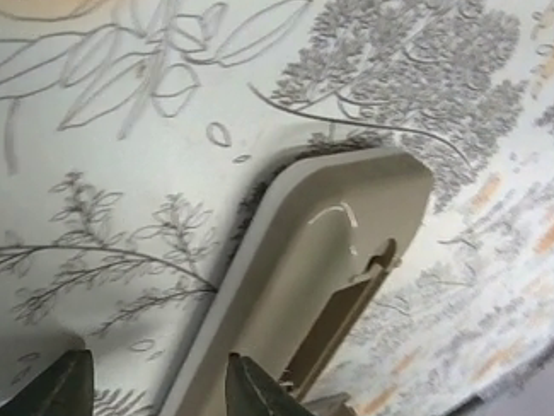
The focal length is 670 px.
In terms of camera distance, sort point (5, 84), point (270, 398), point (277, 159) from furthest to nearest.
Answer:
1. point (277, 159)
2. point (270, 398)
3. point (5, 84)

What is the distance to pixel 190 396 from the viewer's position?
0.561ft

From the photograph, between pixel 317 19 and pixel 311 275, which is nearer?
pixel 317 19

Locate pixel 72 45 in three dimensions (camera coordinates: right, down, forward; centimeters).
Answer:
(-2.8, -2.2, 9.2)

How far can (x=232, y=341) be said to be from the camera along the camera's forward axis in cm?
15.8

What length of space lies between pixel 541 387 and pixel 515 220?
600mm

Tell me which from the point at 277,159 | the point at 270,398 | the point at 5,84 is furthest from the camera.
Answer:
the point at 277,159

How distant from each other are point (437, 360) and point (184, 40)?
13.77 inches

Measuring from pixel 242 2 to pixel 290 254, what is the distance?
54 mm

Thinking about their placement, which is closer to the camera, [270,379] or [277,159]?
[270,379]

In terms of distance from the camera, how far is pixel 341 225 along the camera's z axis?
14.4 cm

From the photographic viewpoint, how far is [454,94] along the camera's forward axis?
187mm

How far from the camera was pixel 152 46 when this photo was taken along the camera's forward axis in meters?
0.102

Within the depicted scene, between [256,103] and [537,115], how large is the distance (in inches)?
5.67

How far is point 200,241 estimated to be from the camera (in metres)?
0.146

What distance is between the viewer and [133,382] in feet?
0.546

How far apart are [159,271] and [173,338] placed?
0.101ft

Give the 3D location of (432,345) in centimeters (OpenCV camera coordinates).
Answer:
(8.4, 7.6, 37.8)

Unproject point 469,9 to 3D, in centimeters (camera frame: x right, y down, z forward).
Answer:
(4.2, -4.4, 16.4)

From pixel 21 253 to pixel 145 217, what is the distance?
0.027 metres

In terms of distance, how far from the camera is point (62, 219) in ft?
0.364

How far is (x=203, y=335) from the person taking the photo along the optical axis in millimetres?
164

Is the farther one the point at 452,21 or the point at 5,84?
the point at 452,21
